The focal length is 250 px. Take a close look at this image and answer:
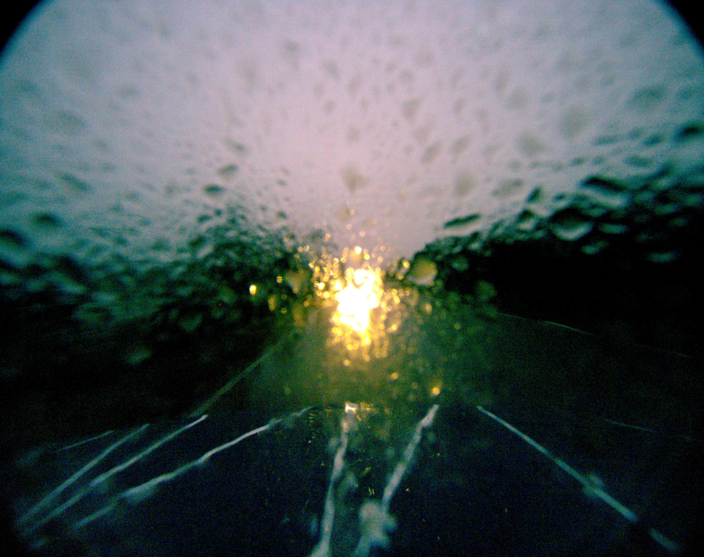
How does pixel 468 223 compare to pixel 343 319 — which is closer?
pixel 343 319

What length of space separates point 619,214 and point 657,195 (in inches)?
51.5

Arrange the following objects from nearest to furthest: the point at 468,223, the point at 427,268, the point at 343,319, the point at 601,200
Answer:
the point at 343,319 → the point at 601,200 → the point at 468,223 → the point at 427,268

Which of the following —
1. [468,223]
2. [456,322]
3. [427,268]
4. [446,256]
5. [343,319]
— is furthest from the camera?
[427,268]

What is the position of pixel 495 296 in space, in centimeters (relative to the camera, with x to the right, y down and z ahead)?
(963, 103, 1670)

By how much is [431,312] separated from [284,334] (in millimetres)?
6941

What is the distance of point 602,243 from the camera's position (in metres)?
11.0

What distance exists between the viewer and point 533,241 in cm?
1606

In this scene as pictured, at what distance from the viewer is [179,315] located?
333 inches

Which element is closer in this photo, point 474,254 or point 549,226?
point 549,226

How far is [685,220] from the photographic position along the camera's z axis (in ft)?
27.9

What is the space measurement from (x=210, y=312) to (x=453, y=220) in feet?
80.0

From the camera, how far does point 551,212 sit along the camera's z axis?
14930 mm

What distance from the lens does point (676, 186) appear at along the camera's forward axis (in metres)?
8.65

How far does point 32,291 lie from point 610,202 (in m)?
37.1

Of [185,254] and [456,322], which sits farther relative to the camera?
[185,254]

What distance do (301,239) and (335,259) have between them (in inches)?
1469

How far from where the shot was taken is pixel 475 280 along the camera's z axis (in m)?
21.7

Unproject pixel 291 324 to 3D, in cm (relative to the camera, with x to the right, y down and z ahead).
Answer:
(-242, 167, 965)

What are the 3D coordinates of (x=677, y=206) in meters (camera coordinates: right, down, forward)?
(11.41, -2.63, 8.71)

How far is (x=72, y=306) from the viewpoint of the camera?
19.2m

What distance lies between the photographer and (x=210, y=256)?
1423 cm

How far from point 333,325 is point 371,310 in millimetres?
4249
